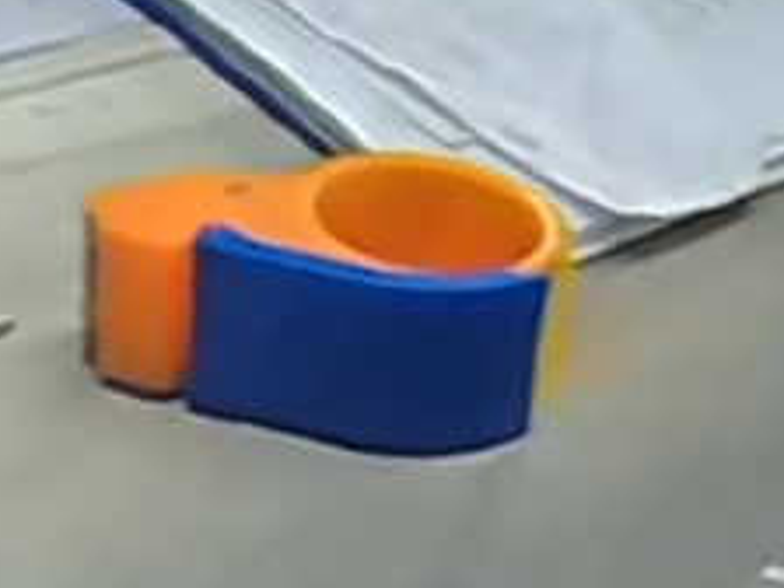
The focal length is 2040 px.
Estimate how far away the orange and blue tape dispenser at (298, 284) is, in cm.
59.7
